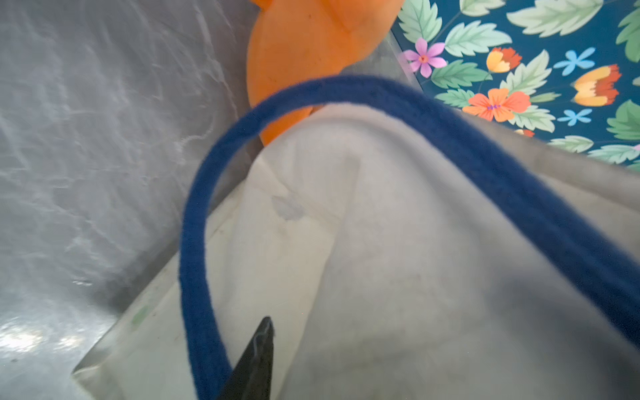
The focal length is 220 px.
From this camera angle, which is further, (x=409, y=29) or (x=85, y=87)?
(x=409, y=29)

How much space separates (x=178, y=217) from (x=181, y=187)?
2.4cm

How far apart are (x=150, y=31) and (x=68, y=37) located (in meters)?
0.046

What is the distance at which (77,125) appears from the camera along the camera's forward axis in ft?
0.479

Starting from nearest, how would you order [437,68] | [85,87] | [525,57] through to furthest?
[85,87], [525,57], [437,68]

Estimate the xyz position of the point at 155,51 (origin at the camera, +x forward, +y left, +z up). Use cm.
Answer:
(16.3, 11.3, 10.3)

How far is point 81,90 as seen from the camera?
145 millimetres

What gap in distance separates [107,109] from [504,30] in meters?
0.420

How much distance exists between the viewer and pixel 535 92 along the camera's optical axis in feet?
1.053

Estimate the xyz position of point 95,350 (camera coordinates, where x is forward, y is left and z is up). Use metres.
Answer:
(0.161, 0.155, -0.100)

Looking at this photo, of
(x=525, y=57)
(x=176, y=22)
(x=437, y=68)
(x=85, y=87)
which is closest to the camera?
(x=85, y=87)

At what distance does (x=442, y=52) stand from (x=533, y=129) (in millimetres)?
209

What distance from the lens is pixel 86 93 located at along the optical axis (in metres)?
0.146

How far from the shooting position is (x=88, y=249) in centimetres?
15.6

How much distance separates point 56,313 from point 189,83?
18.0 centimetres

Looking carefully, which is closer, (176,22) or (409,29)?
(176,22)

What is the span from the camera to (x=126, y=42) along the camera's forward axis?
0.154m

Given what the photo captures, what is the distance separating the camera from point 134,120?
16.2 centimetres

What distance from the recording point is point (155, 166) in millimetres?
172

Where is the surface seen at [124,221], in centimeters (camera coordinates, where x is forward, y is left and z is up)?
(16.6, 13.7, -1.4)

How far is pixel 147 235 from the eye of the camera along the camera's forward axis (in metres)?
0.175

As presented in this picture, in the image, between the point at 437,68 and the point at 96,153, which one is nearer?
the point at 96,153

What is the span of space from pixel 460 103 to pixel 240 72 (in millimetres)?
382
